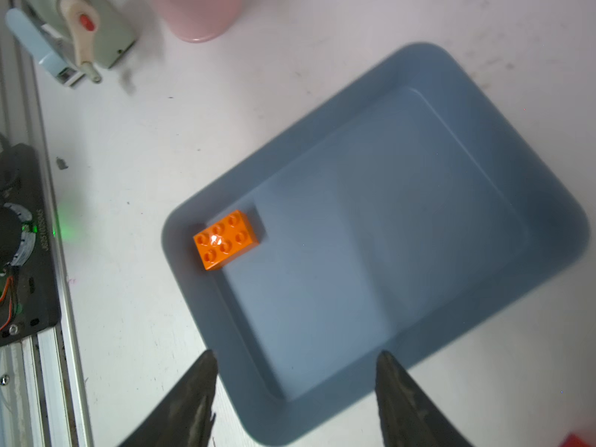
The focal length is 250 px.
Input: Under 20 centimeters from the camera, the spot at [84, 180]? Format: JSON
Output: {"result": false}
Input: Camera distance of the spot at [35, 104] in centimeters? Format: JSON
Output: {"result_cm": 29.3}
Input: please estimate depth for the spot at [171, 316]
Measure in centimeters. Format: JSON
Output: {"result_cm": 23.6}
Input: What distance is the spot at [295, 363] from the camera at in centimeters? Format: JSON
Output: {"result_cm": 21.4}
